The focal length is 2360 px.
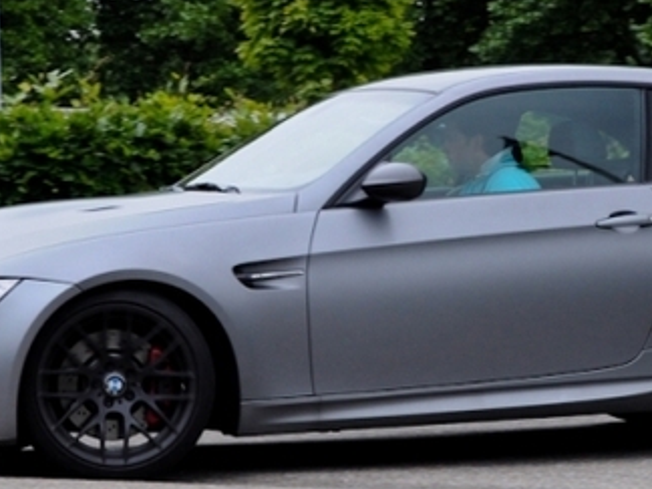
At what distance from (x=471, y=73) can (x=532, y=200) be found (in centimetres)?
71

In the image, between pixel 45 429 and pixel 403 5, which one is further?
pixel 403 5

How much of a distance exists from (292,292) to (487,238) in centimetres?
80

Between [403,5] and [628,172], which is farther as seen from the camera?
[403,5]

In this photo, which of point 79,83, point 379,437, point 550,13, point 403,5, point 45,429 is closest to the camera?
point 45,429

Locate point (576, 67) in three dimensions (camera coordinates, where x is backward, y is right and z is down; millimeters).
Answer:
(-9733, 1037, -733)

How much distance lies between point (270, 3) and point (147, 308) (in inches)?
819

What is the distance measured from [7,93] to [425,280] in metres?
5.54

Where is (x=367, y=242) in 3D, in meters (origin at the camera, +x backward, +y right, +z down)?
(-8.85, 0.15, -0.01)

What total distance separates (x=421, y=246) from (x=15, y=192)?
4.35 m

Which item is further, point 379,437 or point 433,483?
point 379,437

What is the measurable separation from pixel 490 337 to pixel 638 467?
775 mm

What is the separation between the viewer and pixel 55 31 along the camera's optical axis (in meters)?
48.2

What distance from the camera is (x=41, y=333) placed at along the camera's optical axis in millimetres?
8534

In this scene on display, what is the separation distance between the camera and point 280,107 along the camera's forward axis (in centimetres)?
1589

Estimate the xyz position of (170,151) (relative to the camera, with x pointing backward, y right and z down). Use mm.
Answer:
(-13374, -881, -523)

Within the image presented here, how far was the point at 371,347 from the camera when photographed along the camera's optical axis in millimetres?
8872

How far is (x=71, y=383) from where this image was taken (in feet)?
28.2

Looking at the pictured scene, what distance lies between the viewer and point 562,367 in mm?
9134

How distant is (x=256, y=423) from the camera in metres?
8.80

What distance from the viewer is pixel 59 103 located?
1504cm

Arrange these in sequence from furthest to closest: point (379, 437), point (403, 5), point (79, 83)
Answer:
point (403, 5) > point (79, 83) > point (379, 437)

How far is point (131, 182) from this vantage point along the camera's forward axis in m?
13.2
